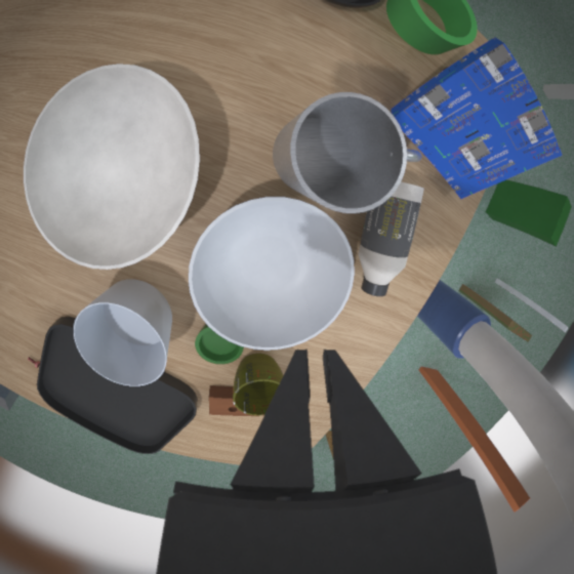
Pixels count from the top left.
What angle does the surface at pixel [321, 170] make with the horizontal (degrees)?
0
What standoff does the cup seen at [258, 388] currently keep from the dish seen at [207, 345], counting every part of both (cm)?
0.9
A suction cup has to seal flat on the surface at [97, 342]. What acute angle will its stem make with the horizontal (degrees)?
6
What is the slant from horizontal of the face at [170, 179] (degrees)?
37
